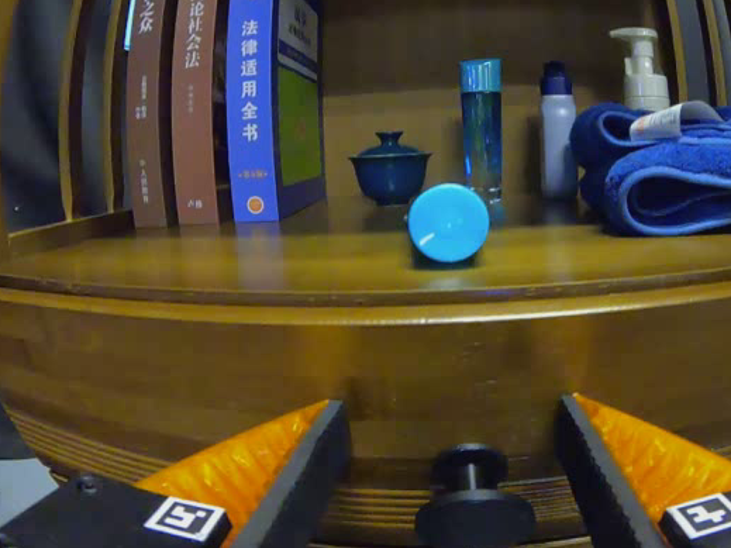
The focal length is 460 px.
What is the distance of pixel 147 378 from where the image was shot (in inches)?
6.33

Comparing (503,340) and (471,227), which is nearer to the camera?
(503,340)

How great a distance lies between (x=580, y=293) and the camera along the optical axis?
0.140m

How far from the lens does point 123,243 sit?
28.0 centimetres

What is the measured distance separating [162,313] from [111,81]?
0.899 feet

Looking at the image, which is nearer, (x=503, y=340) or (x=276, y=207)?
(x=503, y=340)

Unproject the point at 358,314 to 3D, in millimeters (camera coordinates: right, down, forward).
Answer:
(-2, 15, 146)

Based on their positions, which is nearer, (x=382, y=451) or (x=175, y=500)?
(x=175, y=500)

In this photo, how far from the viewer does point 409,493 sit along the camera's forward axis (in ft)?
0.508

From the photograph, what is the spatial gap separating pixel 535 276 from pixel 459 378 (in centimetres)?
4.8

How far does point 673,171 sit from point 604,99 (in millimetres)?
317

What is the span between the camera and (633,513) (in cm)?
7.0

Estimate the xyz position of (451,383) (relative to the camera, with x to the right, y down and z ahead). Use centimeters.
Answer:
(2.6, 4.0, 14.1)

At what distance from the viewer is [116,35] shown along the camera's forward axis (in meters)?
0.289

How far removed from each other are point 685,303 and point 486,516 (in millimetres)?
98

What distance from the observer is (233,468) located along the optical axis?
10.6cm

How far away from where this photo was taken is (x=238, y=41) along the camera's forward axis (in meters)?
0.307

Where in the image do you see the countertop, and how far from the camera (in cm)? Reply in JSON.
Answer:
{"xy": [216, 271], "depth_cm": 19.3}

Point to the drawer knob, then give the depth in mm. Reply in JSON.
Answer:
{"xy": [472, 503], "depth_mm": 110}
